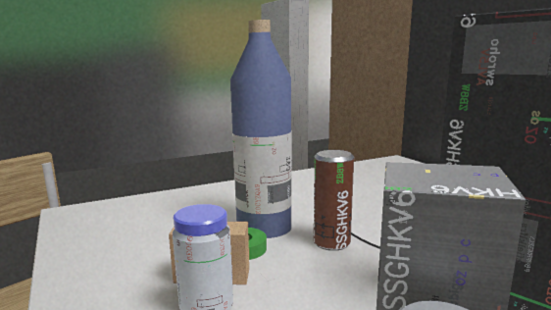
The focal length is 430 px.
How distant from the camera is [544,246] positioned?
383 millimetres

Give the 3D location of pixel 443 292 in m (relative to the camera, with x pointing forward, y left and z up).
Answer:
(0.269, -0.102, -0.084)

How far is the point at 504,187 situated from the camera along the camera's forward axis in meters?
0.263

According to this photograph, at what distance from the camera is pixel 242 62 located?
612 millimetres

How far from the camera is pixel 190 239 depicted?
424mm

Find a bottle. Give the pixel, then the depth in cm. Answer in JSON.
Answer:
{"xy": [262, 134], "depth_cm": 61.3}

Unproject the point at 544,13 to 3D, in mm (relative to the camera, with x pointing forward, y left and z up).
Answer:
(358, -203, 107)

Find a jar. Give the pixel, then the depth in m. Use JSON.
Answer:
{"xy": [203, 261], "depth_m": 0.427}

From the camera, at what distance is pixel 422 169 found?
0.304 meters

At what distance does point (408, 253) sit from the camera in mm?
269

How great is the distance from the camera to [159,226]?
70.0cm

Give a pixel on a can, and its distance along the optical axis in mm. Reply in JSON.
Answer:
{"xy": [332, 199], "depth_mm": 588}

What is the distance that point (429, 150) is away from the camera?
3.491 feet
